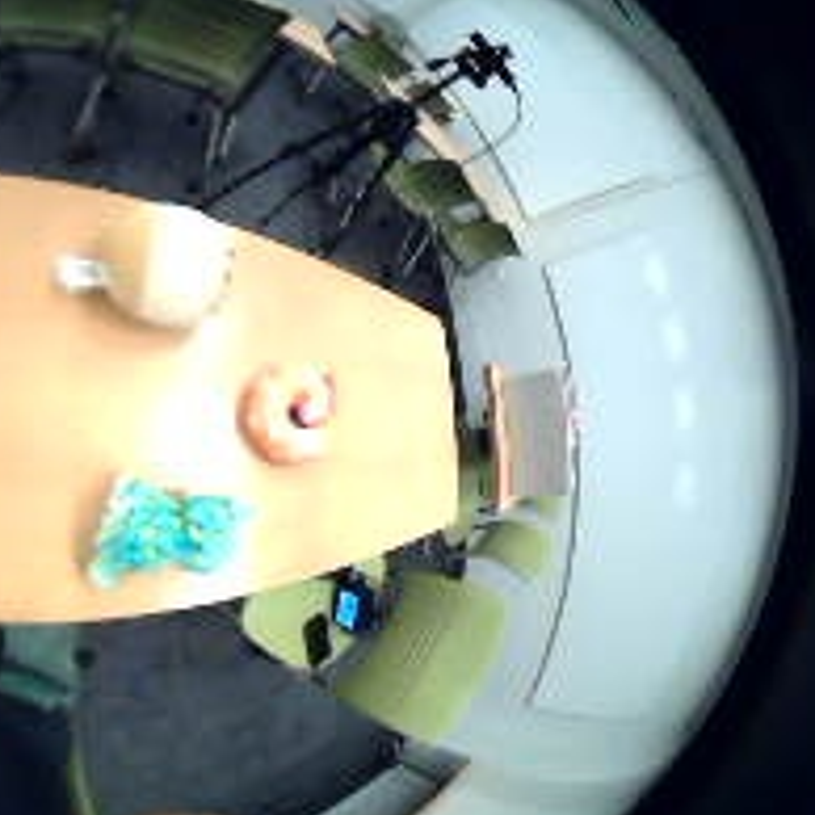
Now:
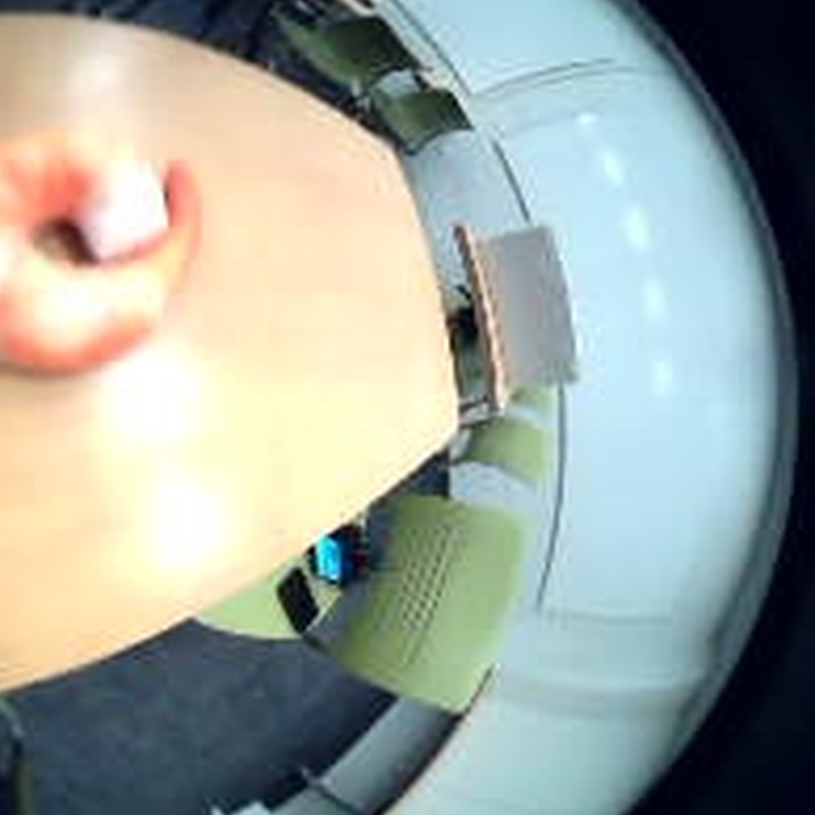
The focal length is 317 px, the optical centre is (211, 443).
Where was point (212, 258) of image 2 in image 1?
[332, 420]
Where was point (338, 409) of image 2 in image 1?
[374, 497]
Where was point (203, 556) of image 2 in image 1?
[306, 551]
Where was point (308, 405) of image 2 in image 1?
[360, 493]
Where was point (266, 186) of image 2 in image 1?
[360, 376]
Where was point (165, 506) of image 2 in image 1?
[299, 524]
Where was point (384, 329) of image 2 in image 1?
[408, 456]
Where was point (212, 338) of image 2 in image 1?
[327, 457]
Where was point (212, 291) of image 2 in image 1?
[330, 436]
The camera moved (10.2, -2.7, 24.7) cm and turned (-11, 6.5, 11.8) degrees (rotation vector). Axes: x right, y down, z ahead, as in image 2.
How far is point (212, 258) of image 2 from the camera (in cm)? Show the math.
Same point in image 1: (332, 420)
Lens distortion: too large to triangulate
Depth by eye: about 18.3 cm
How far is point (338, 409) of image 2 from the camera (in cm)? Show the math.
Same point in image 1: (374, 497)
Lens distortion: too large to triangulate
Depth by eye: about 24.6 cm
